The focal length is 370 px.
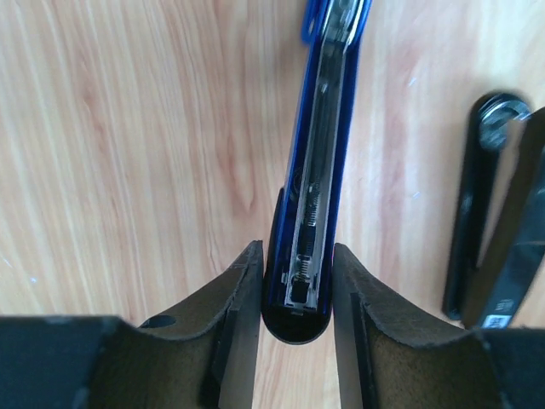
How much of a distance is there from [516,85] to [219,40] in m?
0.174

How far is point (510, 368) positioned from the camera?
0.098 feet

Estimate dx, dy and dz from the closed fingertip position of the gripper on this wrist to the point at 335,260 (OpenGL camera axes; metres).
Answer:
(0.011, 0.000, 0.025)

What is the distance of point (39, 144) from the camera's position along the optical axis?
0.735ft

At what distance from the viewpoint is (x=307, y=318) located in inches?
4.84

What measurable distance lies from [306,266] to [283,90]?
12.2 cm

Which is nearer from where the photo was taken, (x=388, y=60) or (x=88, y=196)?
(x=388, y=60)

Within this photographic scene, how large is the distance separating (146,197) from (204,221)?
3.8cm

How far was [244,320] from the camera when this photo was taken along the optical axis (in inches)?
2.96

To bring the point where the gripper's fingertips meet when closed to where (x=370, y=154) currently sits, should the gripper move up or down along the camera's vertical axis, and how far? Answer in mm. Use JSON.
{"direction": "up", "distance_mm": 49}

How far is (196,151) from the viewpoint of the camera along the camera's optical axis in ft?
0.731

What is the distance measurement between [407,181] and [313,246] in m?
0.125

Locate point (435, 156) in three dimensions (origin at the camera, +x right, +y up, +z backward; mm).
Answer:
(101, 30, -219)

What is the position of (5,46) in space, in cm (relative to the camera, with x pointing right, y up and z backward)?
(-14.3, 8.5, -20.9)

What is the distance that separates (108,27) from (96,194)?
0.095 meters

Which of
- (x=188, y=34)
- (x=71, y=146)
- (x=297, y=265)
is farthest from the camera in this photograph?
(x=71, y=146)

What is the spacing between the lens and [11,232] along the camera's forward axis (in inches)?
9.51

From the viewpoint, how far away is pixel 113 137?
0.222 m

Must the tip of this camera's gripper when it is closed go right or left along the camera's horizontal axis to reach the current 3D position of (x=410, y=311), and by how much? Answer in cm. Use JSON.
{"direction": "right", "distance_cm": 2.0}

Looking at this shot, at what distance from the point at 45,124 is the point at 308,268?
0.184m

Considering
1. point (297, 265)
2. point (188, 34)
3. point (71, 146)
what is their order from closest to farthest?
point (297, 265) → point (188, 34) → point (71, 146)

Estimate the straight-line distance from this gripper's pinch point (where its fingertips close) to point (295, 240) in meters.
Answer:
0.024

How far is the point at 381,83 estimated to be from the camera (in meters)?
0.208

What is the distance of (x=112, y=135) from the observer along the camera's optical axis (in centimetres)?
22.2

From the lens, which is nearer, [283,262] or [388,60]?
[283,262]

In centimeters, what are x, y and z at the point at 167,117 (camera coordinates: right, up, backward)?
(-6.0, 5.0, -21.7)

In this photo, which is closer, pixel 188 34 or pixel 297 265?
pixel 297 265
